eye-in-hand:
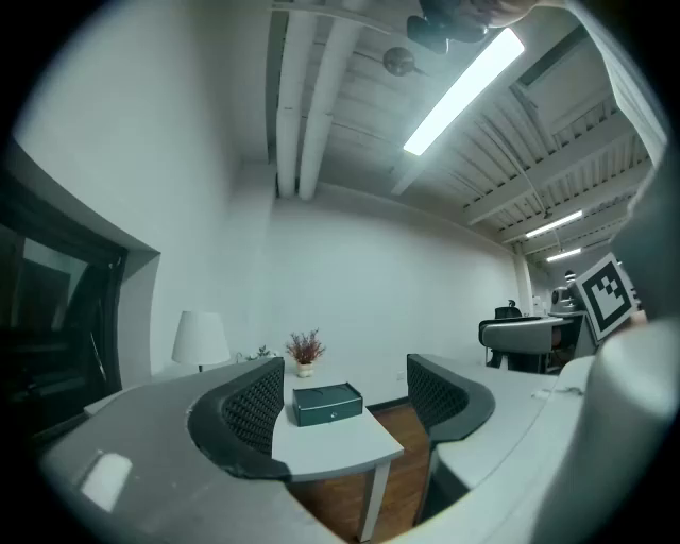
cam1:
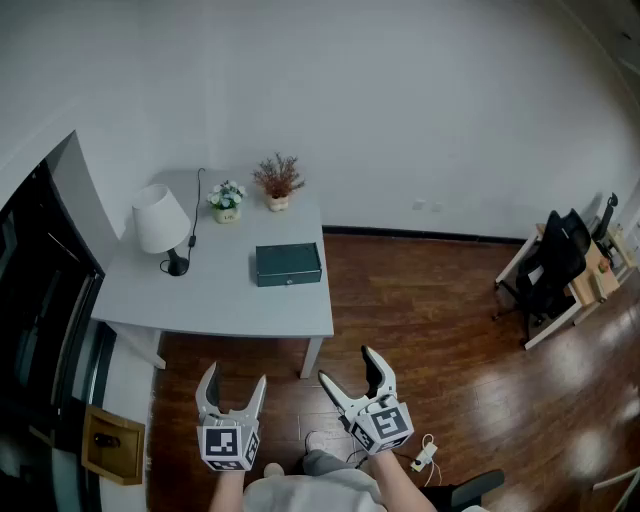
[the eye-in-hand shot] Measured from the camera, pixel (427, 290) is 1.87 metres away.
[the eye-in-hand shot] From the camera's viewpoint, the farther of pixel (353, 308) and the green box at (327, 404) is pixel (353, 308).
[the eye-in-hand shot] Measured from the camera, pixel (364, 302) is 1.63 metres away.
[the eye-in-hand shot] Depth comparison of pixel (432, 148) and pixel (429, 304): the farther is pixel (429, 304).
